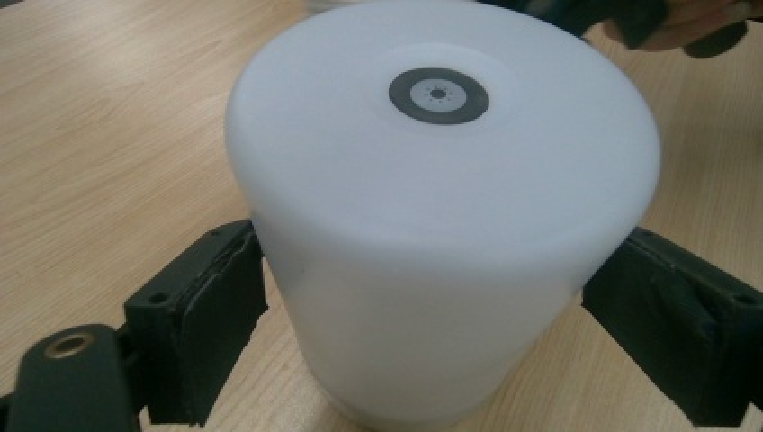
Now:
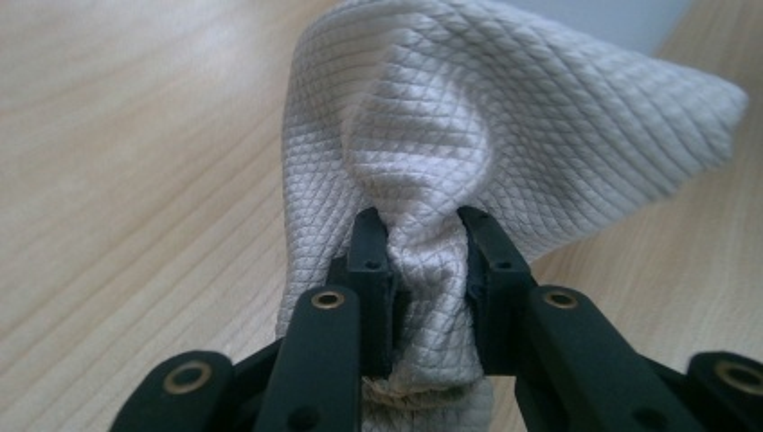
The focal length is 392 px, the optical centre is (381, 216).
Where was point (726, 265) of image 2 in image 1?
hidden
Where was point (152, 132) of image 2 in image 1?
[154, 228]
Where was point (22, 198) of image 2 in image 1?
[36, 297]
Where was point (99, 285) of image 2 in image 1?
hidden
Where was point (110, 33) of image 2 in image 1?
[121, 139]
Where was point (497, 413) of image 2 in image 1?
out of view
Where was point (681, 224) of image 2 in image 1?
hidden
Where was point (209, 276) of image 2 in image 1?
hidden
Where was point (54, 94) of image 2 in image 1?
[70, 198]
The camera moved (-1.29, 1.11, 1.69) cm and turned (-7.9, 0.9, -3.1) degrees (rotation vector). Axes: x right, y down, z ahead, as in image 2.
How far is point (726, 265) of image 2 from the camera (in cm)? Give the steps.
Match in image 1: hidden, so can't triangulate
Estimated depth ≈ 16.7 cm
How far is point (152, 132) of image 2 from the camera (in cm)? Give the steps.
Match in image 1: (154, 228)
Lens distortion: small
With the camera's turn undone = (154, 228) rotated by (7.9, -0.9, 3.1) degrees = (145, 161)
Shift in y = 161 - 132 = 29 px
Pixels from centre = 161 - 216 = -55 px
Depth = (focal length * move down - pixels from centre * move ahead) / shift = (392 * 1.11 - (-55) * 1.69) / 29 = (435.12 - (-92.95)) / 29 = 528.07 / 29 = 18.2 cm
